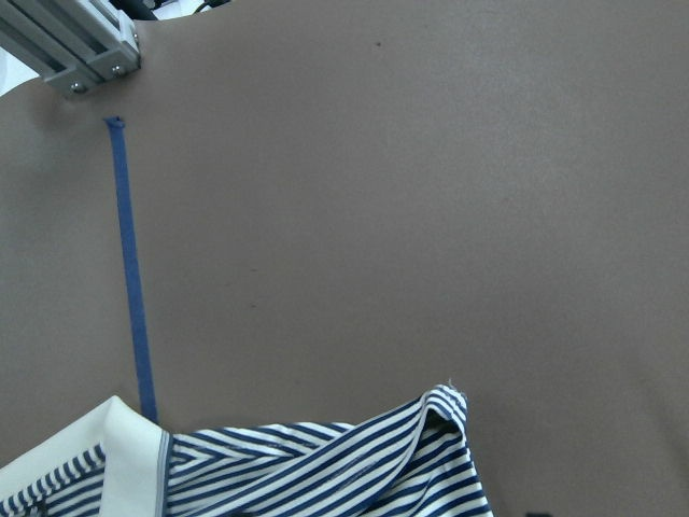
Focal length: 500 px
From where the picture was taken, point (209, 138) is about 0.321 metres away.
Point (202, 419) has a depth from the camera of 0.275 metres.
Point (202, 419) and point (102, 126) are 0.212 metres apart.
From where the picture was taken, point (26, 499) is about 0.279 metres away.
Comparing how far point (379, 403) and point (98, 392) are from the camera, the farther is point (98, 392).
